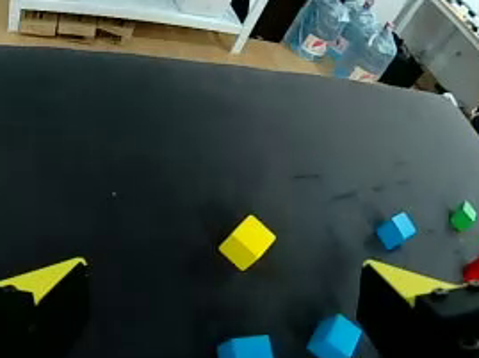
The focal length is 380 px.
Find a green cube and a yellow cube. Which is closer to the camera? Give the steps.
Green cube: at (462, 219), depth: about 46.7 cm
Yellow cube: at (251, 237), depth: about 29.5 cm
Comparison: 29.5 < 46.7
Closer to the camera: yellow cube
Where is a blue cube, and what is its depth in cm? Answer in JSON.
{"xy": [244, 357], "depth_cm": 22.5}
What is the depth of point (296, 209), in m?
0.38
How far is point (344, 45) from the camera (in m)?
2.10
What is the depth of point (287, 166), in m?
0.42
